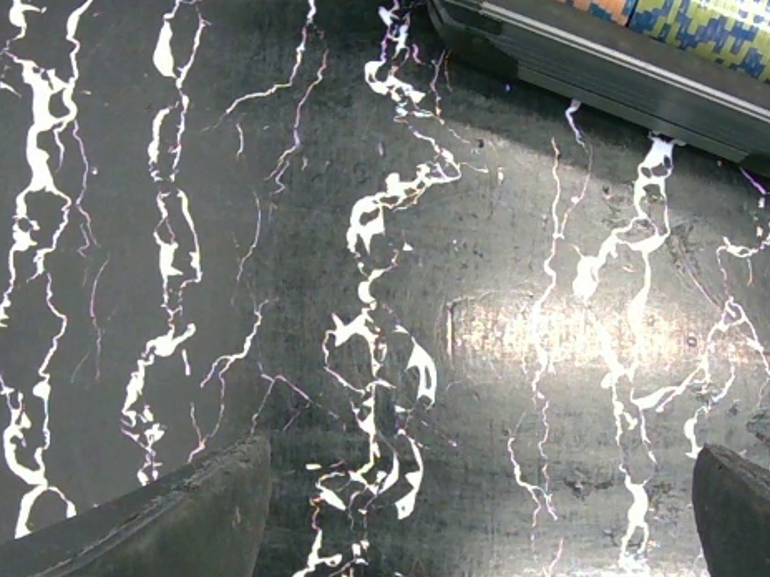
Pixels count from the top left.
Q1. from the fingertips, is the case located at (x=662, y=85) under 10 cm away
Answer in JSON.
A1. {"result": false}

